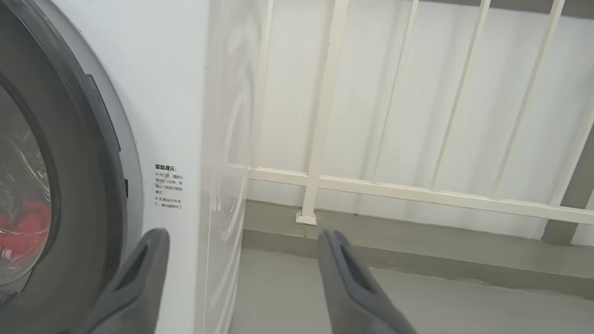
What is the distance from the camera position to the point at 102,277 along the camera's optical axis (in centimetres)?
34.3

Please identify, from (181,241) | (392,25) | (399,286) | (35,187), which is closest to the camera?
(181,241)

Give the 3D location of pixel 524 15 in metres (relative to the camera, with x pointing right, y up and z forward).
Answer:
(0.687, 0.460, 1.320)

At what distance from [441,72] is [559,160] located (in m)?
0.55

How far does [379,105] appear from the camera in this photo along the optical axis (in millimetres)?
1401

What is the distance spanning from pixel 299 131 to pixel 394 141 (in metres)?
0.34

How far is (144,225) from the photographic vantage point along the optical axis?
379mm

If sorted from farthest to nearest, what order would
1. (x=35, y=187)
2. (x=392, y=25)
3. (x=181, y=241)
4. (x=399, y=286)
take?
(x=392, y=25), (x=399, y=286), (x=35, y=187), (x=181, y=241)

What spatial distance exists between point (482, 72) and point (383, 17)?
0.36 metres

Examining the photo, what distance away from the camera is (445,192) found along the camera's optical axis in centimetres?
137.5

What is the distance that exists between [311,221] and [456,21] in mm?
792

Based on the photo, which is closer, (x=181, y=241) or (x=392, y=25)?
(x=181, y=241)

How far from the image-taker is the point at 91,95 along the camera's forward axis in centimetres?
30.8

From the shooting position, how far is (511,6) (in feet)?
4.30

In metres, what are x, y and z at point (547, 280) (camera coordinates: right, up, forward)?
(0.779, -0.361, 1.271)

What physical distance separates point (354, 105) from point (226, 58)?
40.73 inches

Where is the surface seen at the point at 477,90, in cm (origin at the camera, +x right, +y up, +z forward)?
(57.9, 24.5, 137.1)

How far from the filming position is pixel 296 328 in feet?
2.97

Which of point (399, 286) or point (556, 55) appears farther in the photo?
point (556, 55)

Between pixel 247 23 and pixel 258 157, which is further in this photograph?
pixel 258 157

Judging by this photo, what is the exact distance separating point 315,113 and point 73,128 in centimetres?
112.9

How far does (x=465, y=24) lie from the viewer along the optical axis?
1.34 metres

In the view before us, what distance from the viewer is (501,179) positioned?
132.2 cm
